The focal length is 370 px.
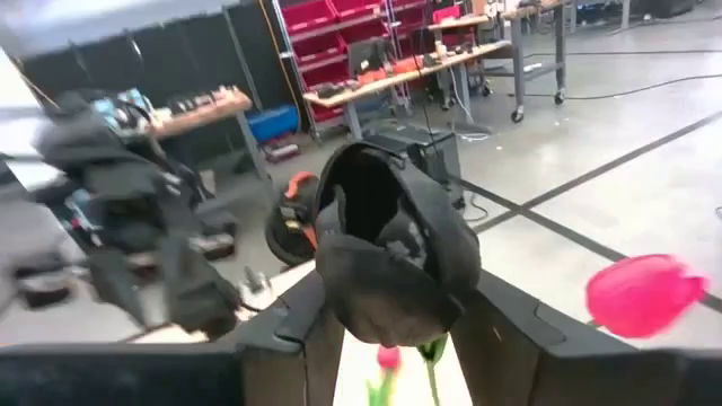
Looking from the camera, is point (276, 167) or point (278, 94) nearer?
point (276, 167)

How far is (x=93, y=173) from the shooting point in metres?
0.32

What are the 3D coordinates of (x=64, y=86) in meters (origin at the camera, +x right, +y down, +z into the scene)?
(-3.180, -1.279, 3.866)

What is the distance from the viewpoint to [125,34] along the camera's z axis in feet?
12.86

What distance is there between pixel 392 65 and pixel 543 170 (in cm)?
149.3

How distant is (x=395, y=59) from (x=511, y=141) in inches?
52.47

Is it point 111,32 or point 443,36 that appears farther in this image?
point 111,32

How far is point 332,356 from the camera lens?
81 millimetres

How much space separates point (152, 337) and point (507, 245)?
1752 millimetres

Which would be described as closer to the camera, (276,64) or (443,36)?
(443,36)

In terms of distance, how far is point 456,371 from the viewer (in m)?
0.47

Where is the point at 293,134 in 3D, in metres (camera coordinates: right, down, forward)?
(-0.816, -0.847, 4.355)

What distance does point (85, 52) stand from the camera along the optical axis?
3.86 meters

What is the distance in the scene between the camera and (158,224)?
0.34m

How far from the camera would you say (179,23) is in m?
4.00

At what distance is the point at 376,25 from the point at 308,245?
3.19 meters

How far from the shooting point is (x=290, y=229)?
1.87 meters

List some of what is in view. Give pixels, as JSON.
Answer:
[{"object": "stem", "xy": [429, 360]}, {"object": "dark maroon-black tulip", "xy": [388, 254]}]
